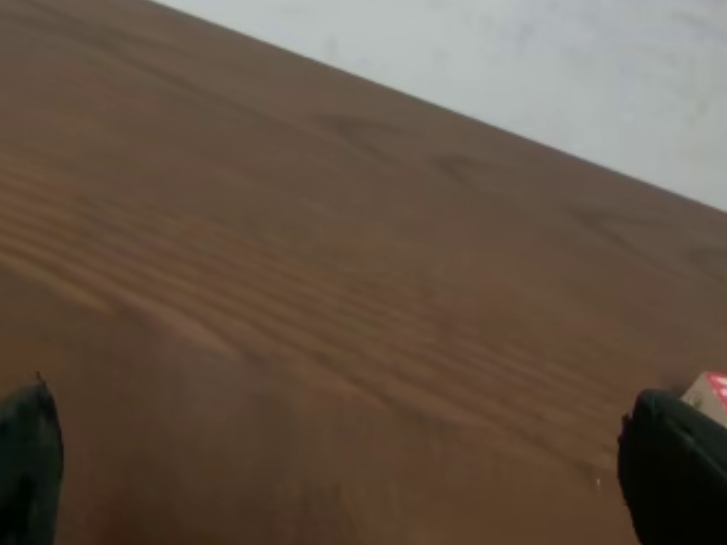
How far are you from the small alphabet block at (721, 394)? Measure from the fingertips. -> 33.2 centimeters
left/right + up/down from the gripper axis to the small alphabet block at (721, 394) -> right: 19.0 centimeters and down: 18.4 centimeters
